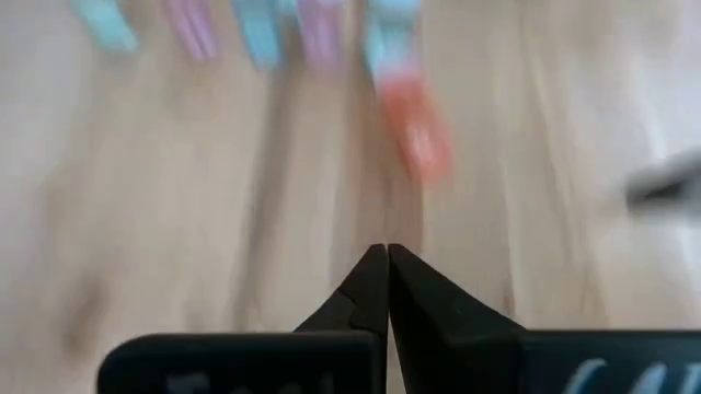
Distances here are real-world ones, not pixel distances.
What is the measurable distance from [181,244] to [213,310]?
36 mm

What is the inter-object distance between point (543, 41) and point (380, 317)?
239mm

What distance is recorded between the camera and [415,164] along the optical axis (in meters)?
0.193

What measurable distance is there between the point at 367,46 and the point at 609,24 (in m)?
0.167

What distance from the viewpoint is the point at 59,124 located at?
0.634 ft

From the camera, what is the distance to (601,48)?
231mm

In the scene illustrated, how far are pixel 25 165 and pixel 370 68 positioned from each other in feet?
0.636

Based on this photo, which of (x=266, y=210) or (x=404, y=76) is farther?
(x=404, y=76)

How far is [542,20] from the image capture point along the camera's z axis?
238mm

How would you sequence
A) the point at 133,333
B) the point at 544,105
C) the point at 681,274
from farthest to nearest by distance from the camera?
the point at 544,105 → the point at 681,274 → the point at 133,333

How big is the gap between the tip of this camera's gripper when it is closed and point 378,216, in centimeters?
7.2

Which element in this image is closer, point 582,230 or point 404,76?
point 582,230

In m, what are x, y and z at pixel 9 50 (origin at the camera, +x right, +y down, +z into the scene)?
(-0.208, -0.087, 0.210)

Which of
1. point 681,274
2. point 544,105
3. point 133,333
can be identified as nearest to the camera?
point 133,333

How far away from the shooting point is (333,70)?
0.705 ft

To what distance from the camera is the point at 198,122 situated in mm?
197

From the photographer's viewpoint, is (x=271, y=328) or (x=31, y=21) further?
(x=31, y=21)

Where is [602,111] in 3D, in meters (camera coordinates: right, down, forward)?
(0.147, -0.052, 0.212)

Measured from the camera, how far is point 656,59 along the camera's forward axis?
229 millimetres

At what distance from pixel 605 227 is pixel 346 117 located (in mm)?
149

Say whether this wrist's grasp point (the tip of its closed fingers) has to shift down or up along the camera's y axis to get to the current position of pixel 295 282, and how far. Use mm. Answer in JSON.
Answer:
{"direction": "down", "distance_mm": 22}

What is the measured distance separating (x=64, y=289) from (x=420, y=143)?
18.7 cm

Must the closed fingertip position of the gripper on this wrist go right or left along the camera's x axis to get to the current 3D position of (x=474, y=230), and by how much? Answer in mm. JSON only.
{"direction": "right", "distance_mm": 49}

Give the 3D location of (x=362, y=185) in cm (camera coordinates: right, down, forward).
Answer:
(0.2, -0.6, 18.7)

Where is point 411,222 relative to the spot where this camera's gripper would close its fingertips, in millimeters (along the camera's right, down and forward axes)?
(16, -5, 71)

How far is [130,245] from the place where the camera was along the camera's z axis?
170 mm

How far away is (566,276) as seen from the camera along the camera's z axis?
173mm
